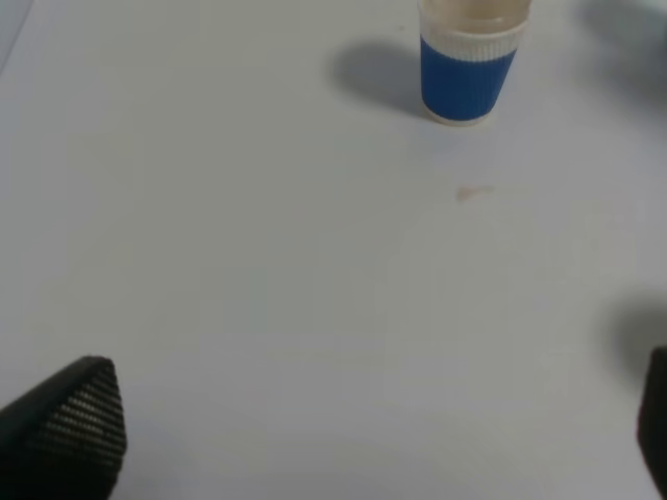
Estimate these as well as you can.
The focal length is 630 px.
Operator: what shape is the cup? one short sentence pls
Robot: It's a round, tapered cup that's wider at the top than at the base.
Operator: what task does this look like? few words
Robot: Possibly reaching for a paper cup
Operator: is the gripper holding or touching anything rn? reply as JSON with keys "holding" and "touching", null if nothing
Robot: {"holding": null, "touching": null}
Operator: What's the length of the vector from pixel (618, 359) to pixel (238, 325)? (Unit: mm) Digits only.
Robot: 224
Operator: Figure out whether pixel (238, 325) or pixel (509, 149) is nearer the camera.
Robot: pixel (238, 325)
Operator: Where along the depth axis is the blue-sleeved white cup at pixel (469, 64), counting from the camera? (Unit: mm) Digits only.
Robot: 422
